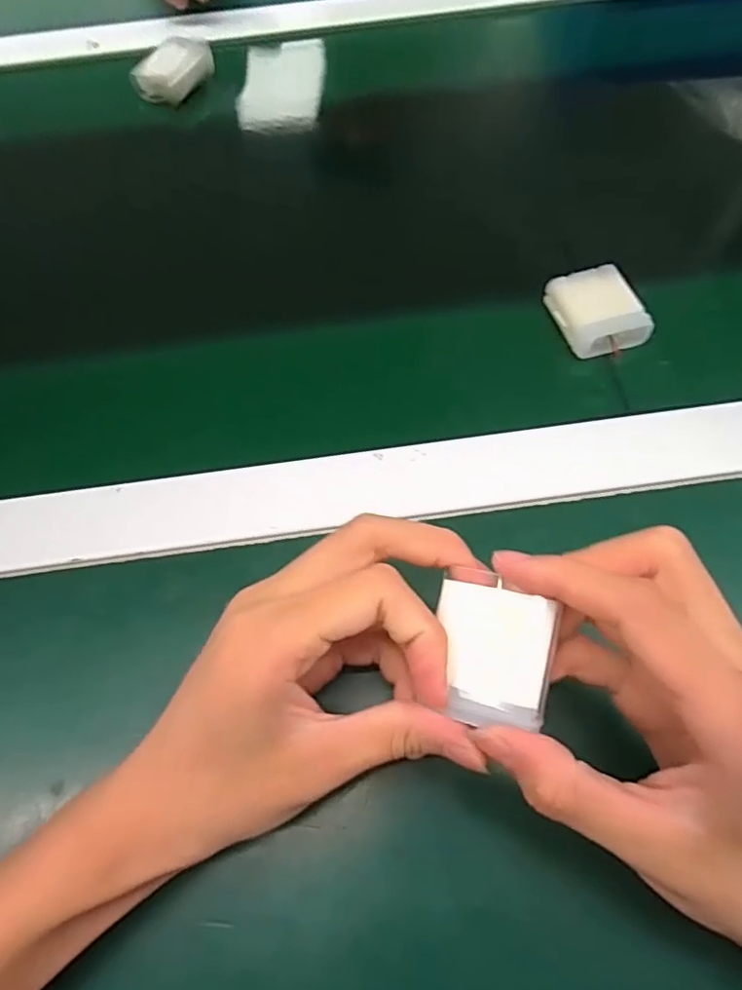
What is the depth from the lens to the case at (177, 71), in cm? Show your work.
Opposite edges: (143, 100), (206, 41)
Real span parallel to the image plane: about 6.5 cm
Span in pixels = sqrt((206 - 143)^2 + (100 - 41)^2) = 86 px
Focal length: about 600 px
Depth = focal length * real span / span in pixels = 600 * 6.5 / 86 = 45.3 cm
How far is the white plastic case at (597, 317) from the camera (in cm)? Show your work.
Opposite edges: (575, 272), (621, 351)
Real span parallel to the image plane: about 5.1 cm
Span in pixels = sqrt((621 - 575)^2 + (351 - 272)^2) = 91 px
Depth = focal length * real span / span in pixels = 600 * 5.1 / 91 = 33.6 cm
